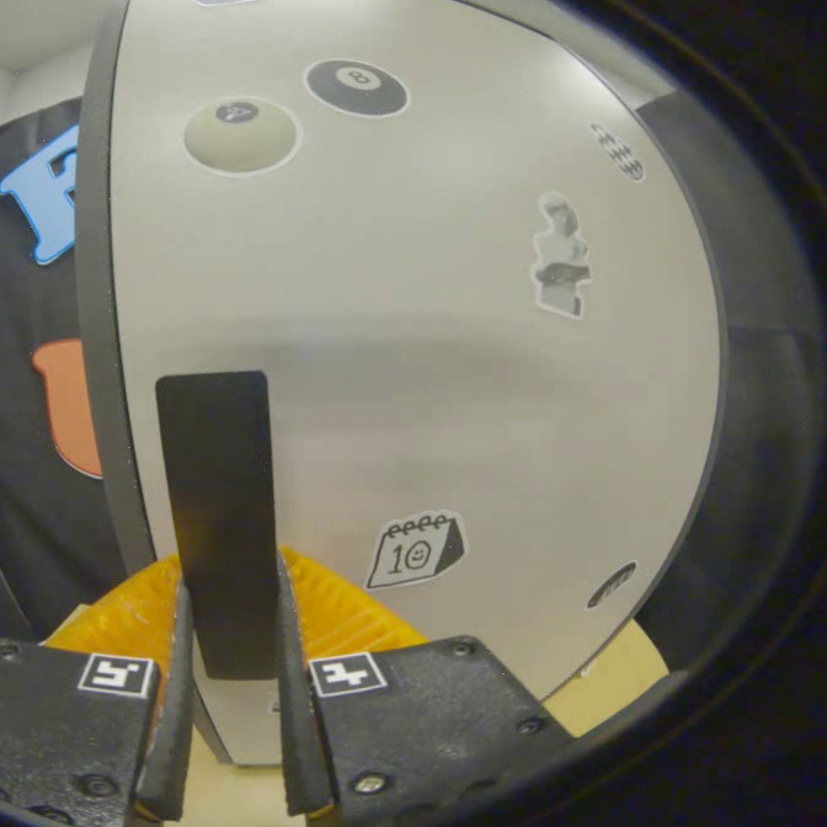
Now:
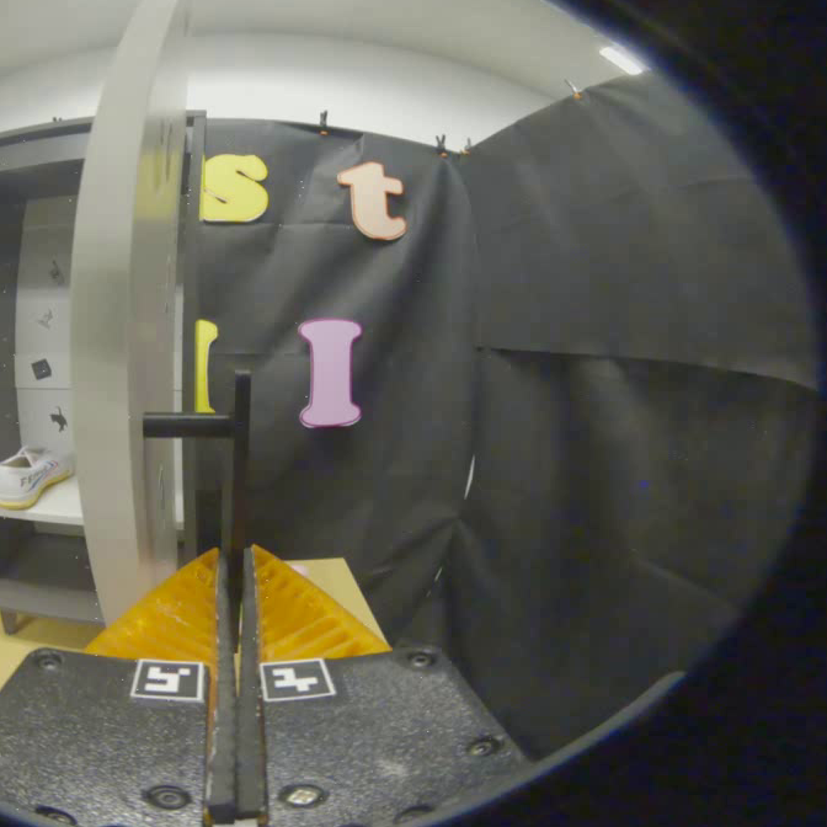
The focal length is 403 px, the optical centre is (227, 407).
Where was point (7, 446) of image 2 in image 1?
hidden
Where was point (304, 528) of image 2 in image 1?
hidden
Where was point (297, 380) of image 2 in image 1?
hidden
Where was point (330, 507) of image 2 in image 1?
hidden
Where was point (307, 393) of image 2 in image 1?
hidden
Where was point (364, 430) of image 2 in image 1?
hidden
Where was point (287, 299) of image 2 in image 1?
hidden
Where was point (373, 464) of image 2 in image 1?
hidden
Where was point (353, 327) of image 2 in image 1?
hidden
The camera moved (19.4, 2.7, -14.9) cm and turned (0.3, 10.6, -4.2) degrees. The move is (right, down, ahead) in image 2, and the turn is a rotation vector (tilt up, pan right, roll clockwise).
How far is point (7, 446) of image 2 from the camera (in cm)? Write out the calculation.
In image 1: hidden, so can't triangulate
Depth: about 69.0 cm
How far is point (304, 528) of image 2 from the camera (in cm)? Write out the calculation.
In image 1: hidden, so can't triangulate
Depth: about 104.0 cm
